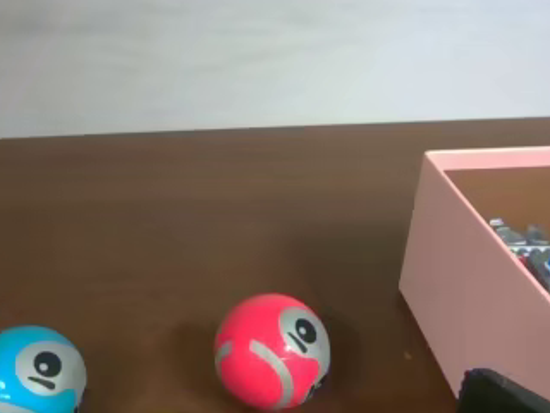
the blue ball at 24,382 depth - 25.1 cm
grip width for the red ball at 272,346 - 5.6 cm
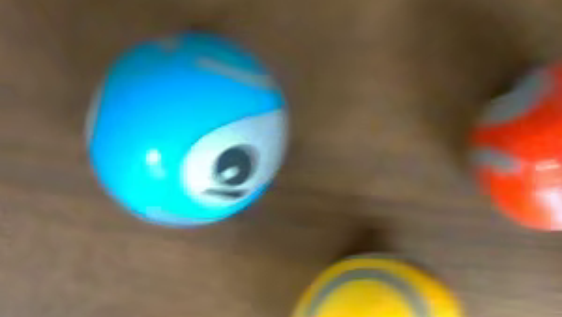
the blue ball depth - 17.3 cm
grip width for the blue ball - 5.8 cm
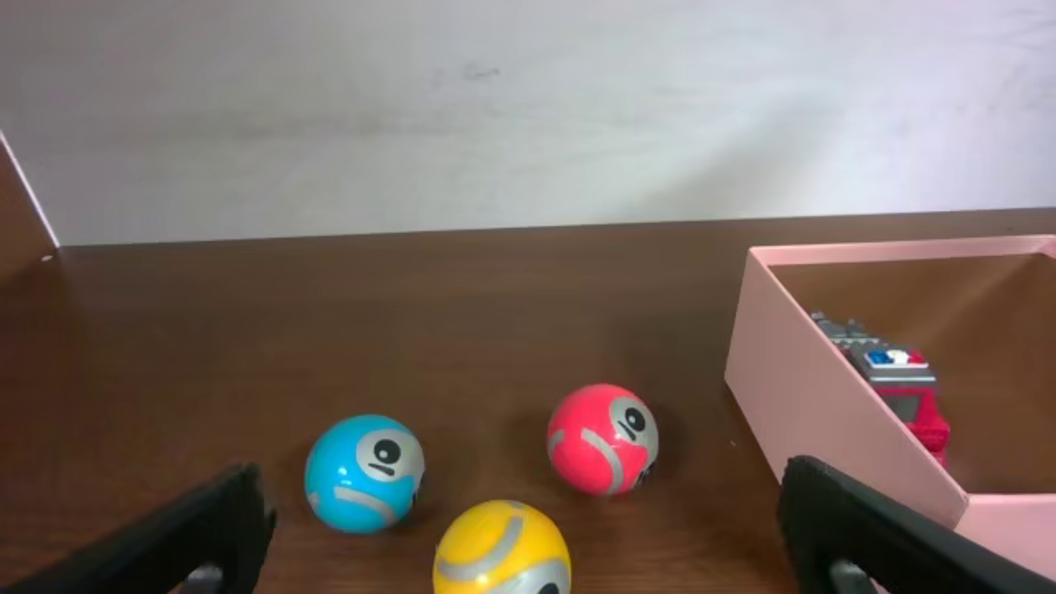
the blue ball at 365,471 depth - 25.0 cm
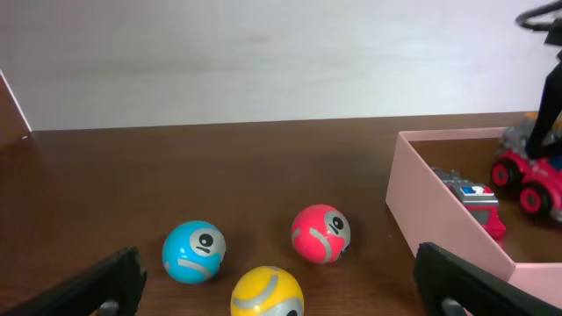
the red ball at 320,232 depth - 26.8 cm
